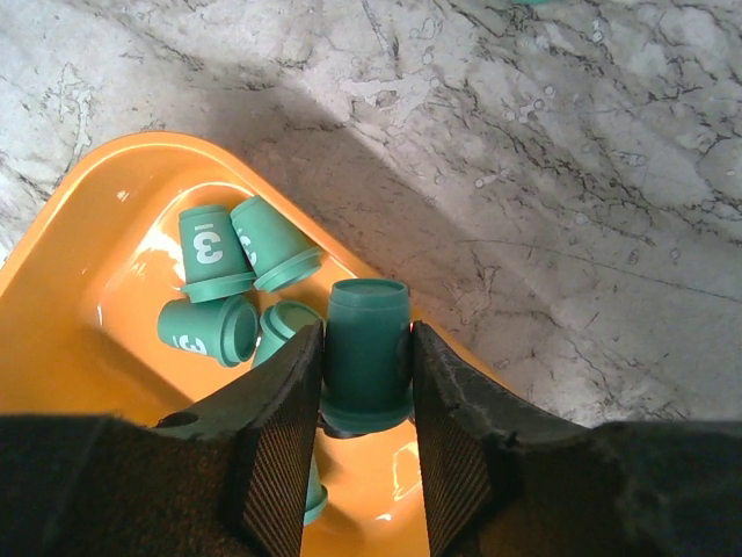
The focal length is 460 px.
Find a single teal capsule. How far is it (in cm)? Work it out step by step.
Position in the image: (366, 349)
Endpoints: (366, 279), (366, 434)
Size in the image = 434 - 279 = 155 px
Physical size: about 4.8 cm
Distance = focal length * physical size / size in the image = 460 * 4.8 / 155 = 14.2 cm
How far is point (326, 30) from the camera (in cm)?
21.8
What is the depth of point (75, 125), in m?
0.230
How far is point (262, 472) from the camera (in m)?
0.070
